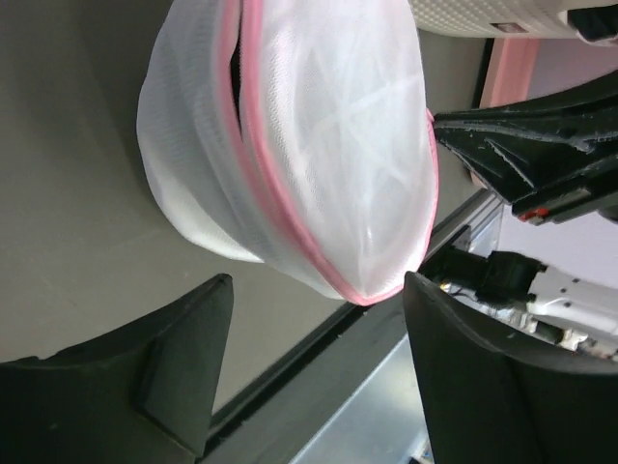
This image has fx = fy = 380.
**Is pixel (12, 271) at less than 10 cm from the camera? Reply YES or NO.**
NO

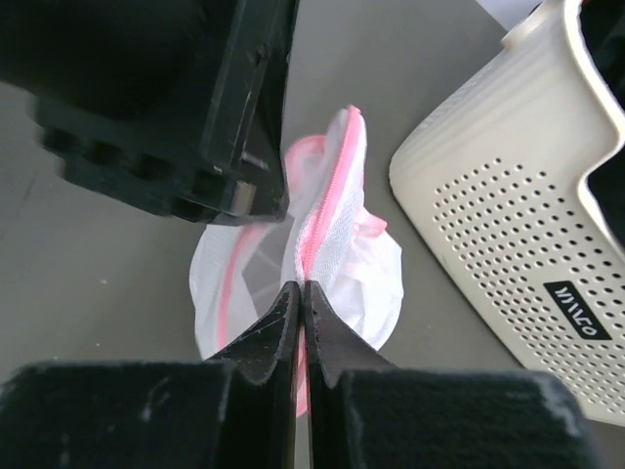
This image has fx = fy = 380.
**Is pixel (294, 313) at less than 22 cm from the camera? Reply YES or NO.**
YES

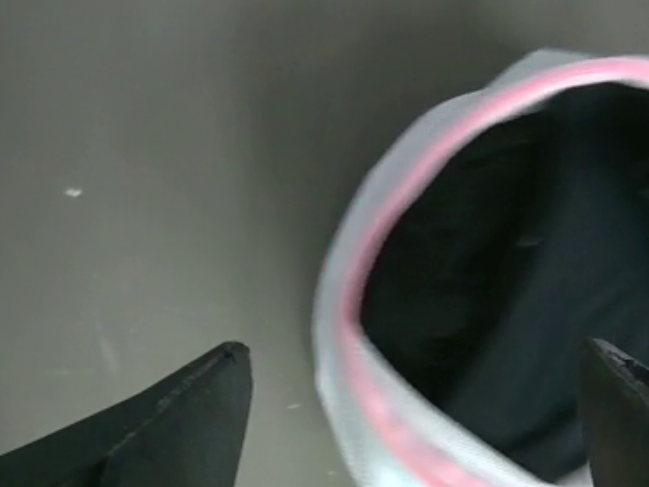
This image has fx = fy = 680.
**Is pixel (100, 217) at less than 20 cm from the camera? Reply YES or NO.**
NO

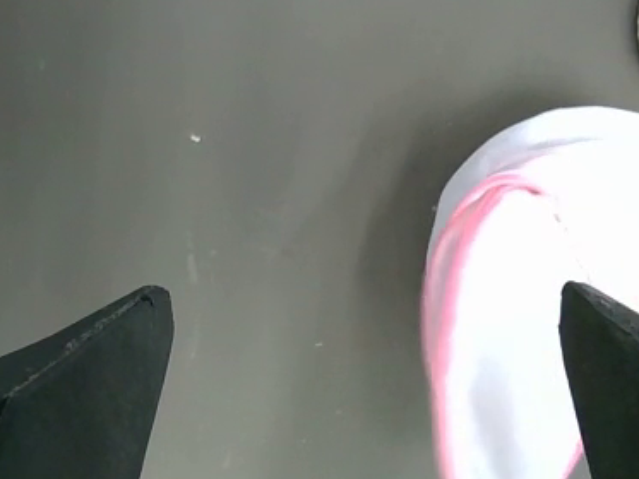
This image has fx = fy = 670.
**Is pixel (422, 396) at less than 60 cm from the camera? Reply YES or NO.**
YES

